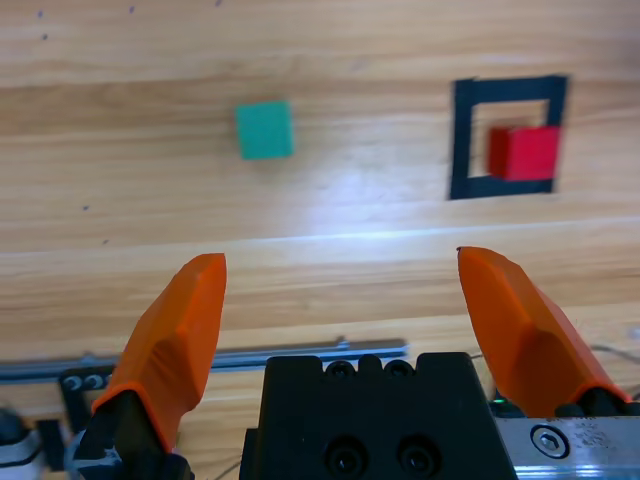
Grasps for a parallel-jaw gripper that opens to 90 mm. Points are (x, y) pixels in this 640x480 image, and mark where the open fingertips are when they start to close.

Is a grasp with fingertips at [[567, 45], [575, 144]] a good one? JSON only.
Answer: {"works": false, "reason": "misses"}

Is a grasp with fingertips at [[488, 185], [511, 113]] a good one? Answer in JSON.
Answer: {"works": true}

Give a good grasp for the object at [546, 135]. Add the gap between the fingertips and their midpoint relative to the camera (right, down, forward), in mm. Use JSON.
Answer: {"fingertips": [[492, 112], [539, 184]], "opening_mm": 80, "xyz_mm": [171, -81, 339]}

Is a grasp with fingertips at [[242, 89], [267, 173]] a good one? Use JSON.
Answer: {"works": true}

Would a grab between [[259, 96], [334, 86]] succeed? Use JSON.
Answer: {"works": false, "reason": "finger_hits_object"}

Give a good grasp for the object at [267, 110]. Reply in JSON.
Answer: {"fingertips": [[231, 133], [304, 127]]}

